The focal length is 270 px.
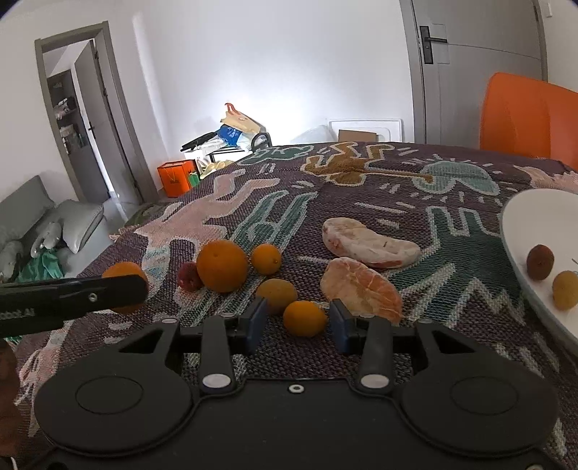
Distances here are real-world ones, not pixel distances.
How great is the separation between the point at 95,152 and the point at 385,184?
3.90 meters

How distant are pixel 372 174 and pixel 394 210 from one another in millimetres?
100

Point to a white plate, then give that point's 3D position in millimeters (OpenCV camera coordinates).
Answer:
(524, 231), at (182, -6, 159)

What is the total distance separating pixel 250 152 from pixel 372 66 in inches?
37.48

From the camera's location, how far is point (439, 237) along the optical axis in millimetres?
210

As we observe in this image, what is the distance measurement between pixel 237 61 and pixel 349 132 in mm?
961

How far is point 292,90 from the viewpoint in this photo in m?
1.59

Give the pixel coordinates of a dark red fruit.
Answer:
(540,262)

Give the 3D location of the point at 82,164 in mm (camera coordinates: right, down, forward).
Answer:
(-2924, -1014, 2718)

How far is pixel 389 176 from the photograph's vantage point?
0.32 m

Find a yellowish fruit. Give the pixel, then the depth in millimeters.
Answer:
(276, 295), 172 millimeters

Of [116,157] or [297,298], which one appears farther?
[116,157]

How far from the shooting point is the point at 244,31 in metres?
1.43

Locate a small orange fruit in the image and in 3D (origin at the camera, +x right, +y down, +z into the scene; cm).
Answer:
(305,318), at (0.5, 4.7, 15.4)

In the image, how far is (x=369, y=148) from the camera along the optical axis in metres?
0.42

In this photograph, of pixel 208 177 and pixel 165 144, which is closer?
pixel 208 177

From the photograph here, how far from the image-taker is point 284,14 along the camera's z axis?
1.27 m

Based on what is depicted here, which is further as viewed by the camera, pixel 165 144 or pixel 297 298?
pixel 165 144

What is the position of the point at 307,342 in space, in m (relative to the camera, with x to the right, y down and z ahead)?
(0.007, 0.064, 0.158)

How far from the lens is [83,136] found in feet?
8.65

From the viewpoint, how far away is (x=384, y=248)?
0.19 metres
